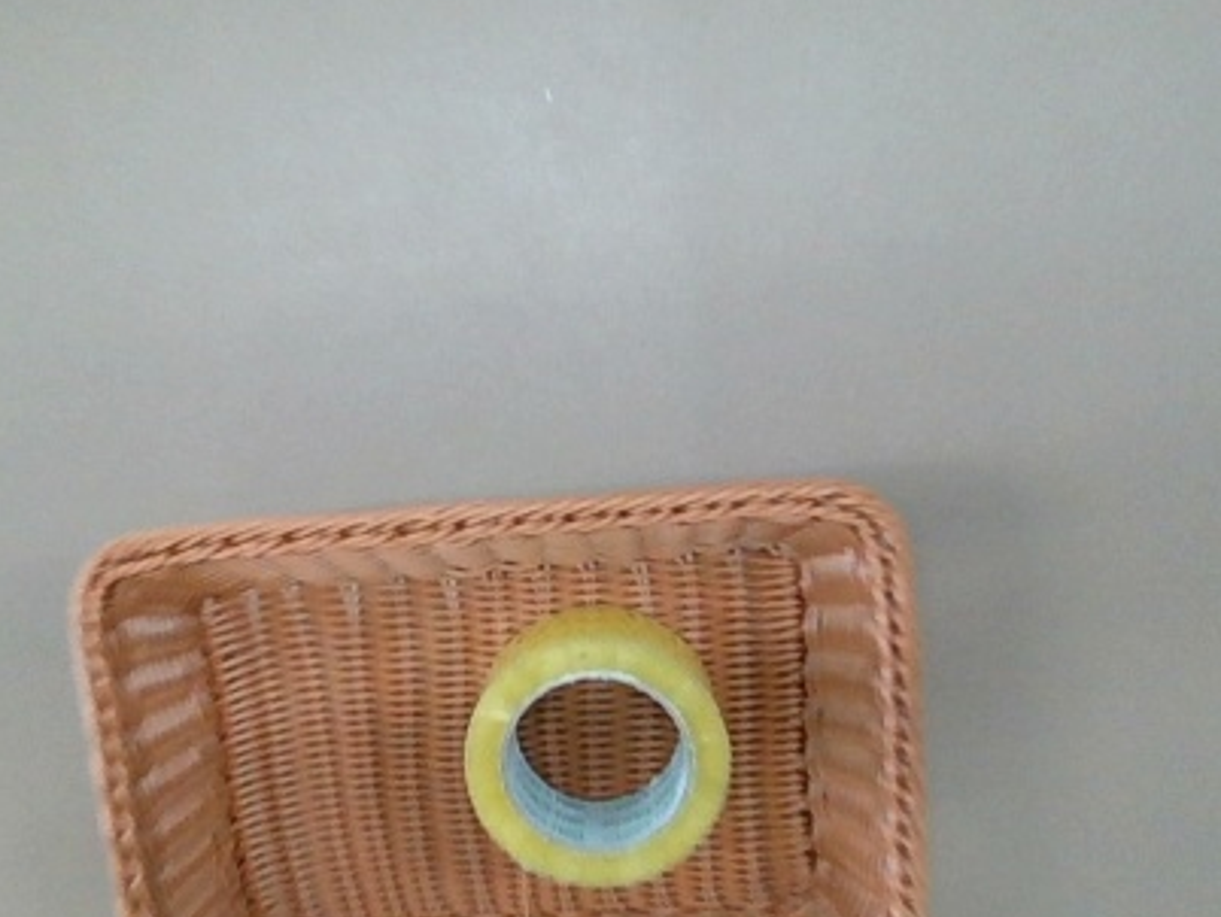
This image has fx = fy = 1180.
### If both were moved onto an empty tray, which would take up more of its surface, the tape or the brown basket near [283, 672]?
the brown basket

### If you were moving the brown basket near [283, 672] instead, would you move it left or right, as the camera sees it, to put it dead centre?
right

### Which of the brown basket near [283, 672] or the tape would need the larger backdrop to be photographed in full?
the brown basket

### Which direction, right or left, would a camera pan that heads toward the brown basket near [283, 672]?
left

